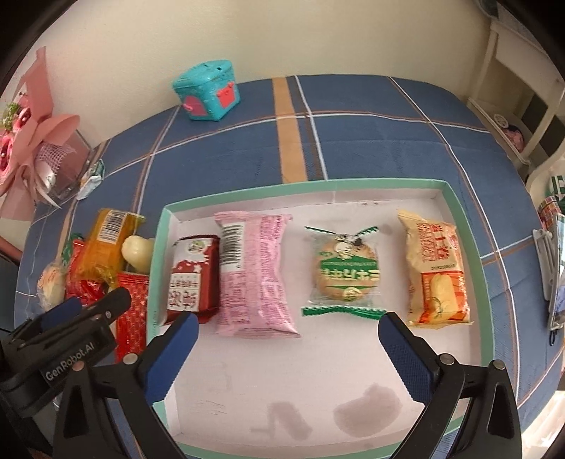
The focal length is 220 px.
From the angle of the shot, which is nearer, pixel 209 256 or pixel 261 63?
pixel 209 256

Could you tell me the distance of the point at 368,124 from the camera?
249mm

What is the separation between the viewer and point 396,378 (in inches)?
5.49

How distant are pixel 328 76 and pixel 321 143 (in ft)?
0.749

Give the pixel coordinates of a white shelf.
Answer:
[512, 106]

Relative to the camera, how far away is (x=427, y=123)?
250mm

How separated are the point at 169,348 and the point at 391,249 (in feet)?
0.605

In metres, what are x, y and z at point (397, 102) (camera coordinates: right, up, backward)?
(0.189, 0.248, -0.273)

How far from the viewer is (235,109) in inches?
11.59

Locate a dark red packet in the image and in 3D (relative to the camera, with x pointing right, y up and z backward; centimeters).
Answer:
(192,279), at (-7.6, -2.5, -16.4)

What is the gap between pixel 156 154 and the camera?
270 mm

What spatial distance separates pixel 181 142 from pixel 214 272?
230 mm

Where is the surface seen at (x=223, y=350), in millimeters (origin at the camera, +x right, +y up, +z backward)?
(-53, -86, -163)

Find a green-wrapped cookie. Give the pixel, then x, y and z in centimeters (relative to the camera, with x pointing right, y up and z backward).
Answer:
(348, 272), at (4.6, -1.8, -15.7)

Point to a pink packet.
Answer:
(250, 279)

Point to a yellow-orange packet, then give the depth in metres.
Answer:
[436, 272], 0.140 metres

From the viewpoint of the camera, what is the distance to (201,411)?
0.143 metres

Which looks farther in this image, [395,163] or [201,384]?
[395,163]

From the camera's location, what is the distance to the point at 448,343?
143 millimetres

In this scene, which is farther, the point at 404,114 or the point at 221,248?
the point at 404,114

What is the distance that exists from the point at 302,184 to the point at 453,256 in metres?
0.143

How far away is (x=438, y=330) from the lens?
149 mm
